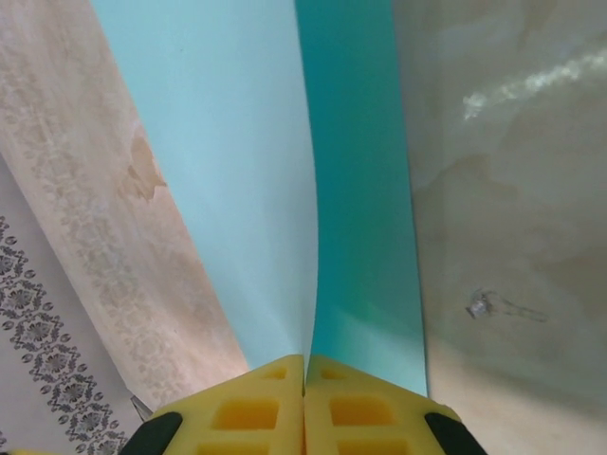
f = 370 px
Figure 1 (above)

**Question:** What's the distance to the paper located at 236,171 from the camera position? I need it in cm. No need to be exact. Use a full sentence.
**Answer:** The camera depth at the paper located at 236,171 is 12 cm.

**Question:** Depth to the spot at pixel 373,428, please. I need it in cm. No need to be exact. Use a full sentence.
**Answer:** Measured from the camera, the spot at pixel 373,428 is 6 cm away.

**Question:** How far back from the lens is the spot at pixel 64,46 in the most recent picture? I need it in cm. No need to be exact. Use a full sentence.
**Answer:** The spot at pixel 64,46 in the most recent picture appears at a camera distance of 19 cm.

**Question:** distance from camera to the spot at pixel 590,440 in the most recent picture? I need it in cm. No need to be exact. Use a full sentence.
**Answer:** The distance between the lens and the spot at pixel 590,440 in the most recent picture is 7 cm.

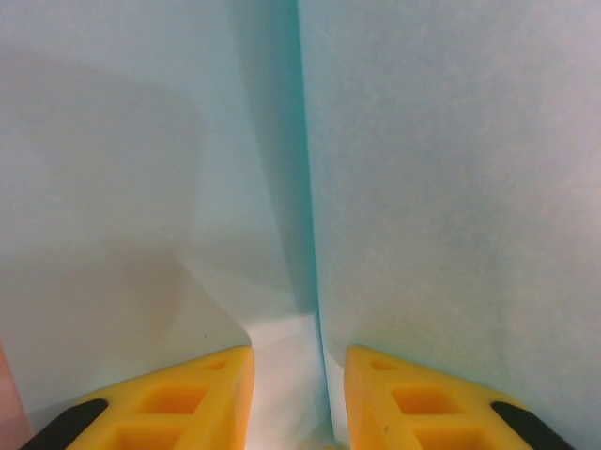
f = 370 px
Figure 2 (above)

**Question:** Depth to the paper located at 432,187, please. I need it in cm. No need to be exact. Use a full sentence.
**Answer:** In this image, the depth of the paper located at 432,187 is roughly 6 cm.

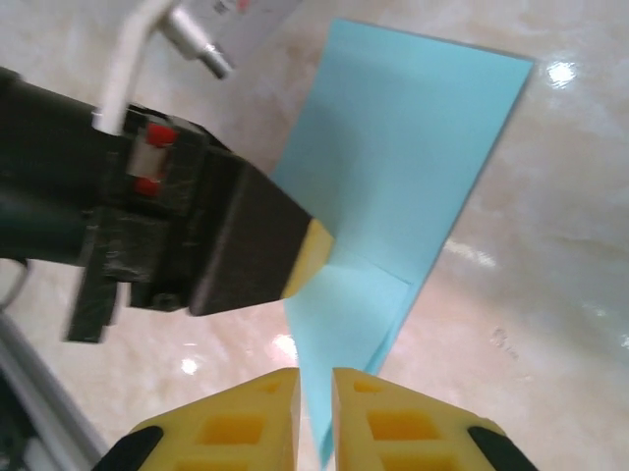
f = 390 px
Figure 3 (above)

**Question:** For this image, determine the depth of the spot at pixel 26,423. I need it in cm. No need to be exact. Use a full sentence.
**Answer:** In camera coordinates, the spot at pixel 26,423 has a depth of 29 cm.

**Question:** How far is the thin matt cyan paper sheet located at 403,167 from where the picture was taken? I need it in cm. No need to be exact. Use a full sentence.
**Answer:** The thin matt cyan paper sheet located at 403,167 appears at a camera distance of 17 cm.

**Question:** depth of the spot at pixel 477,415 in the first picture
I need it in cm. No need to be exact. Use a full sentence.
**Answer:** The spot at pixel 477,415 in the first picture has a depth from the camera of 9 cm.

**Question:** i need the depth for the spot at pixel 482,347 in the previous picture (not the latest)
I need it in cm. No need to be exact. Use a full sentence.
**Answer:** The camera depth at the spot at pixel 482,347 in the previous picture (not the latest) is 6 cm.

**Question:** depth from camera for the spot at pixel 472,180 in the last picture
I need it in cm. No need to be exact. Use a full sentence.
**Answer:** The depth of the spot at pixel 472,180 in the last picture is 16 cm.

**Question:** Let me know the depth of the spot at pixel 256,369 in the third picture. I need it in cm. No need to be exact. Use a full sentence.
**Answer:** Measured from the camera, the spot at pixel 256,369 in the third picture is 20 cm away.

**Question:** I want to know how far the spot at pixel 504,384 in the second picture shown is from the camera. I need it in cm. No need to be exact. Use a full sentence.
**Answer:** The spot at pixel 504,384 in the second picture shown lies at roughly 6 cm from the camera.

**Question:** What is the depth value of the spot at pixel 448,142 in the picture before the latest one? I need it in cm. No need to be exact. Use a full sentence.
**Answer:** From where the picture was taken, the spot at pixel 448,142 in the picture before the latest one is about 5 cm away.

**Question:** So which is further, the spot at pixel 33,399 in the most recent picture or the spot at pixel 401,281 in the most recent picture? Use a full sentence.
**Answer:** Between the spot at pixel 33,399 in the most recent picture and the spot at pixel 401,281 in the most recent picture, the one lying at greater depth is the spot at pixel 33,399 in the most recent picture.

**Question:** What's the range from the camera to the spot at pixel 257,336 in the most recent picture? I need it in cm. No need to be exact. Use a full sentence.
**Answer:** The distance from the camera to the spot at pixel 257,336 in the most recent picture is 20 cm.

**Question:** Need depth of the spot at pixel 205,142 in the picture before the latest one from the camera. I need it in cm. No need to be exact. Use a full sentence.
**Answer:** The distance between the lens and the spot at pixel 205,142 in the picture before the latest one is 6 cm.

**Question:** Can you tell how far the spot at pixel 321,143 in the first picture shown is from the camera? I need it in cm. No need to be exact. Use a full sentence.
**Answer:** Relative to the camera, the spot at pixel 321,143 in the first picture shown sits at a depth of 9 cm.

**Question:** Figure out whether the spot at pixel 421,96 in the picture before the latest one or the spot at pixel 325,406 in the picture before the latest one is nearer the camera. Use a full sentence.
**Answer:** Of the spot at pixel 325,406 in the picture before the latest one and the spot at pixel 421,96 in the picture before the latest one, the one in front from the camera's view is the spot at pixel 421,96 in the picture before the latest one.

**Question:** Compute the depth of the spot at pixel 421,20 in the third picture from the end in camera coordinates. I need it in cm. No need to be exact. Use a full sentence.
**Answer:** The spot at pixel 421,20 in the third picture from the end is at a depth of 6 cm.

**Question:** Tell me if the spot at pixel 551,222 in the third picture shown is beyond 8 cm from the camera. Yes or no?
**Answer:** Yes

